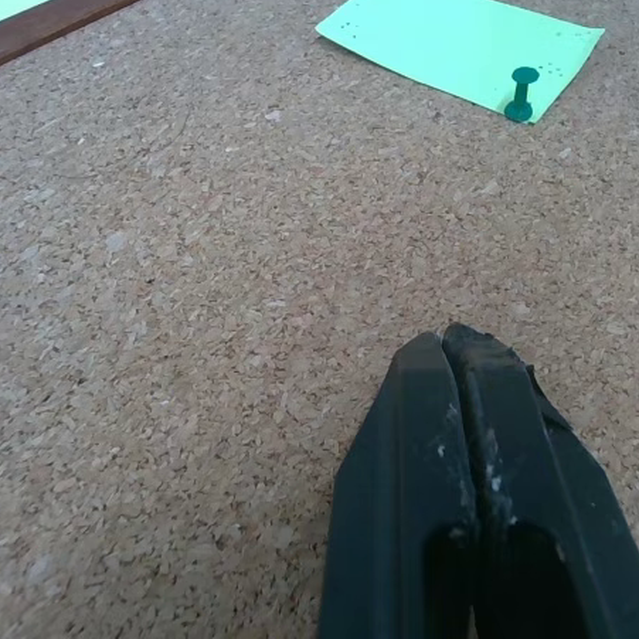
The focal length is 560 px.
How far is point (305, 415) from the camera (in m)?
0.099
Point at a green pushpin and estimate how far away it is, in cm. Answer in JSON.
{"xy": [522, 97], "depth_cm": 15.2}
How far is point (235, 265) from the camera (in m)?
0.118
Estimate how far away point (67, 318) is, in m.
0.108
